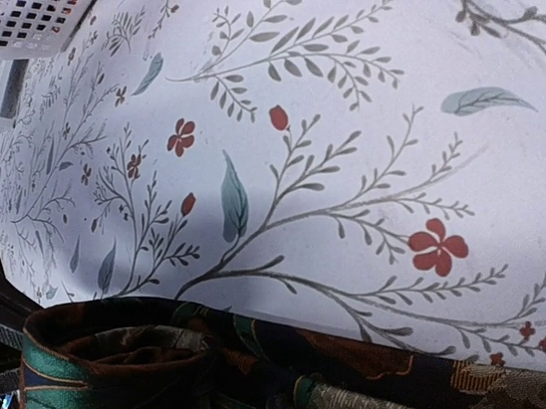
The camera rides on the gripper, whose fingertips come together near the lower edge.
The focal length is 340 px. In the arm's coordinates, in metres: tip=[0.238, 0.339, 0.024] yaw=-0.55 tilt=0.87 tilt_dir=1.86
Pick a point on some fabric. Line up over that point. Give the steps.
Fabric: pixel (344, 395)
Going straight down, the gripper lands at: (250, 402)
Error right in the picture ≈ 0.030 m
Error up in the picture ≈ 0.008 m
Picture right, in the arm's axes = (cos(yaw), sin(yaw)) = (cos(-0.55), sin(-0.55)) = (0.853, -0.523)
Picture up, in the arm's axes = (-sin(yaw), cos(yaw)) = (0.523, 0.853)
Move = error right * picture right + error up * picture up = 0.030 * (0.853, -0.523) + 0.008 * (0.523, 0.853) = (0.030, -0.009) m
Goal = tip + move = (0.238, 0.339) + (0.030, -0.009) = (0.268, 0.330) m
Length of the move = sqrt(0.030^2 + (-0.009)^2) = 0.031 m
Lined up to begin with (within 0.02 m)? 0.031 >= 0.02, so no
